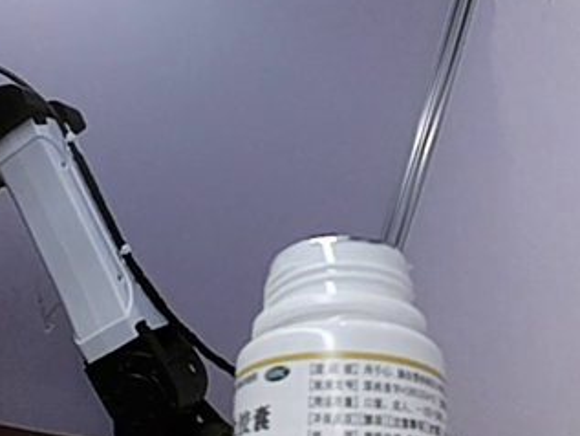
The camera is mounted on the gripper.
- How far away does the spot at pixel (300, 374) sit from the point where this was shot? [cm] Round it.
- 8 centimeters.
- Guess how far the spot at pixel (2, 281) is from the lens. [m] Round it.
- 0.78 meters.
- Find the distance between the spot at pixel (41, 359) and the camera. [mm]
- 818 millimeters.
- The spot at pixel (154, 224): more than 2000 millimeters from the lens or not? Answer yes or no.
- No.
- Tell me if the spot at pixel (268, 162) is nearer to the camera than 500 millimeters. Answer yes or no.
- No.
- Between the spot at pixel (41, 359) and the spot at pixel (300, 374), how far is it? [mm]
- 835 millimeters.
